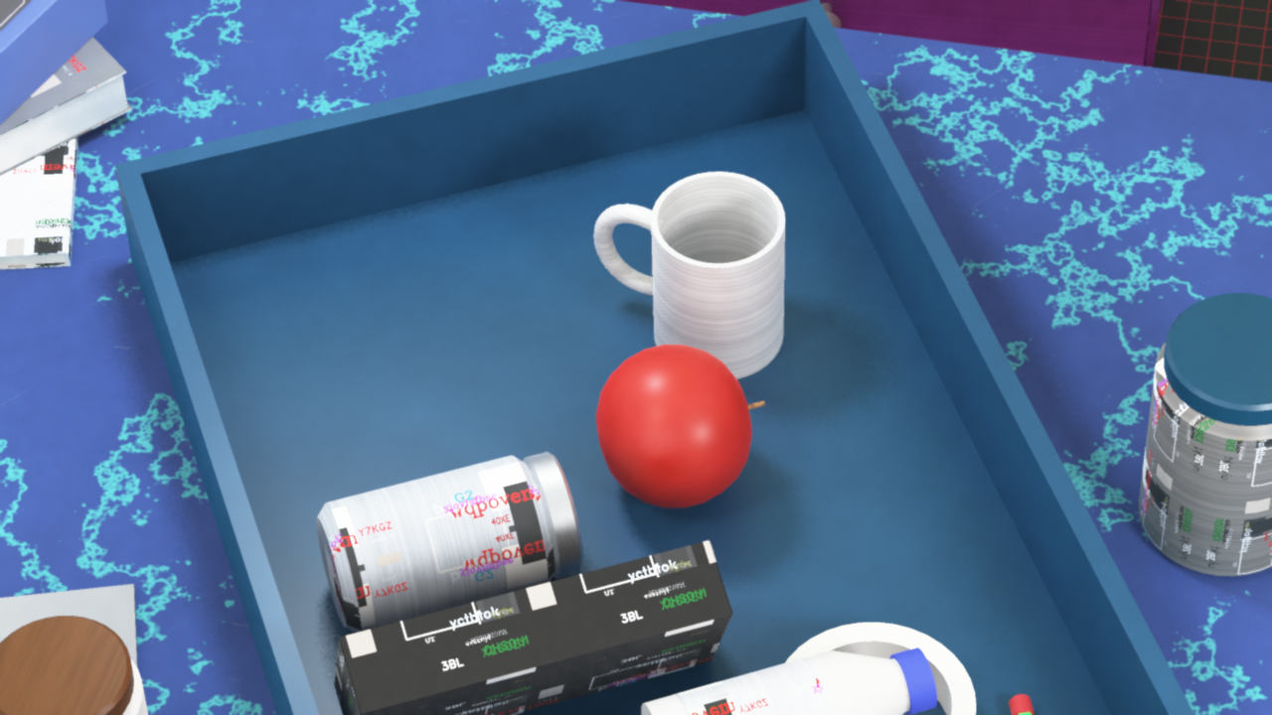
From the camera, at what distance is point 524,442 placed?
1981mm

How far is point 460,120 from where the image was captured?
2065mm

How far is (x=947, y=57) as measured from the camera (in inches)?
85.64

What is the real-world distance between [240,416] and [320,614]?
0.467ft

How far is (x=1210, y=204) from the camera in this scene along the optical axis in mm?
2092

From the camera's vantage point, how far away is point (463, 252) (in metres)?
2.074

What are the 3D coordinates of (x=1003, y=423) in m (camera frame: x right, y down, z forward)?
(0.186, 0.033, 1.912)

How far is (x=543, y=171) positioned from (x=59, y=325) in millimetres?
283

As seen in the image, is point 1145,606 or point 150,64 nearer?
point 1145,606

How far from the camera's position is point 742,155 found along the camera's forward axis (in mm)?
2121

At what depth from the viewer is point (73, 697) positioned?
1.734 m

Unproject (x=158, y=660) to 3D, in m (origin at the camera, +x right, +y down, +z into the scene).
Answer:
(-0.239, 0.152, 1.893)

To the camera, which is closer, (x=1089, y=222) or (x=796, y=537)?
(x=796, y=537)

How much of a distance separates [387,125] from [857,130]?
0.837 feet

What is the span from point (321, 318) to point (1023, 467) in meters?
0.400

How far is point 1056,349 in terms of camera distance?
79.60 inches

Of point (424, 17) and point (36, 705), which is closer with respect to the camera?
point (36, 705)
